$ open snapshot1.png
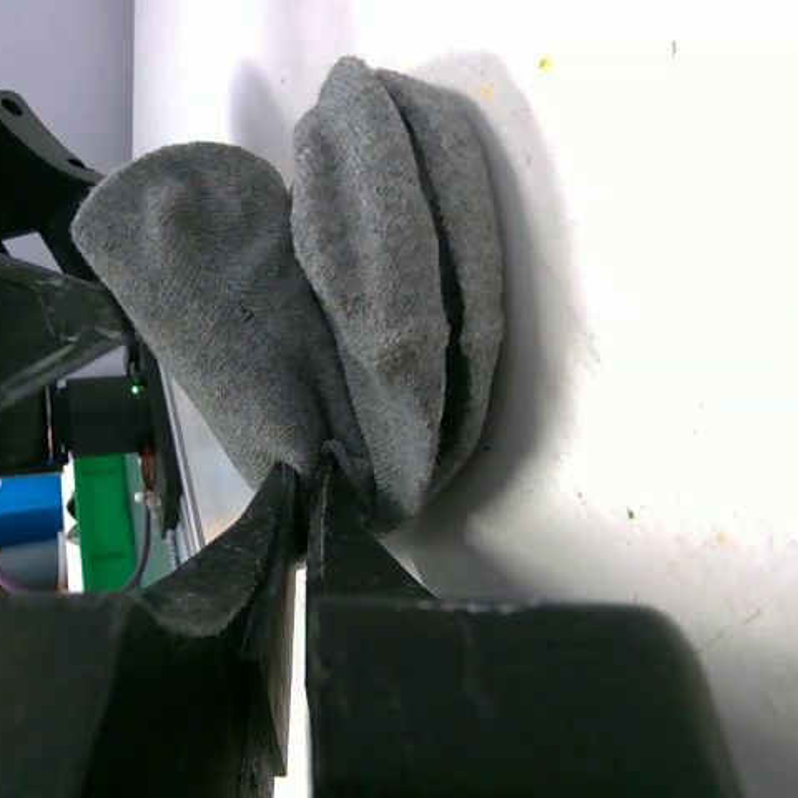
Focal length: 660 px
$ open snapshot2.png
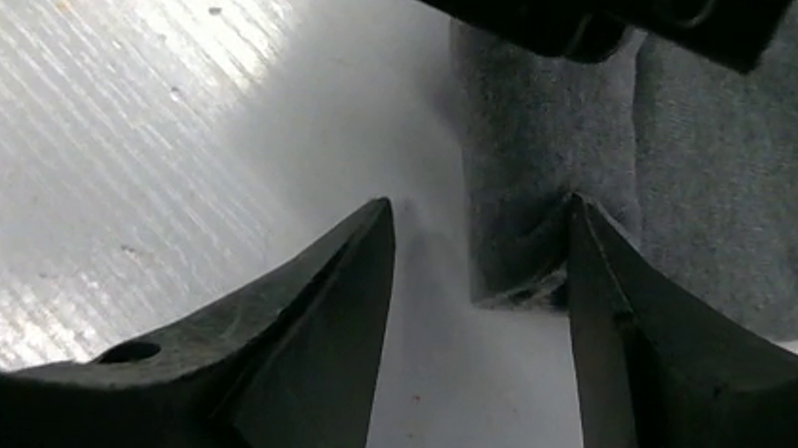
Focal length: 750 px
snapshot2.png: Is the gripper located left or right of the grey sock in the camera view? left
